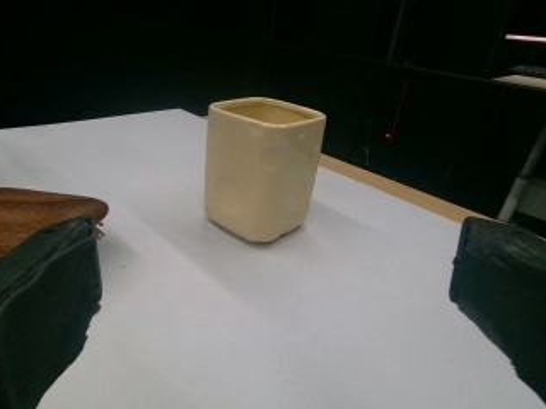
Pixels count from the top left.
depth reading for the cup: 0.272m
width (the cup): 0.098m
